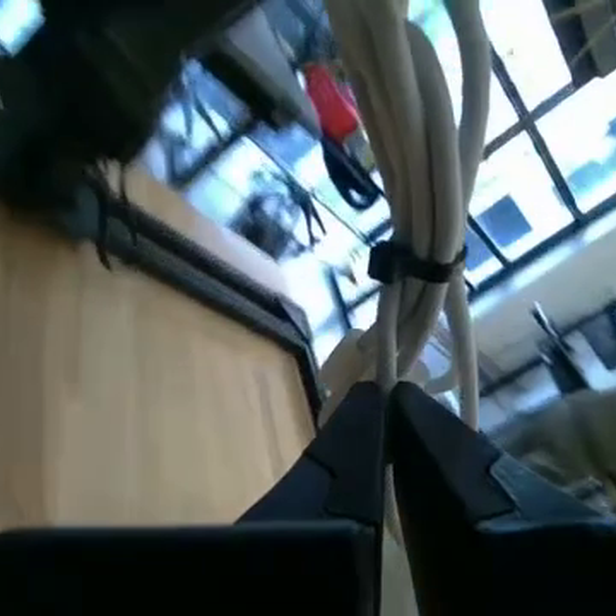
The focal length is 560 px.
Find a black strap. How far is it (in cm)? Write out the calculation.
Position in the image: (394, 264)
Edges: (368, 262), (461, 262)
Span in the image = 461 − 368 = 93 px
Physical span ≈ 1.8 cm
Distance = focal length × physical span ÷ span in the image = 560 × 1.8 ÷ 93 = 10.8 cm
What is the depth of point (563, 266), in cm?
432.9
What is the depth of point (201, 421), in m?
0.506
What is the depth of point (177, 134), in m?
2.828
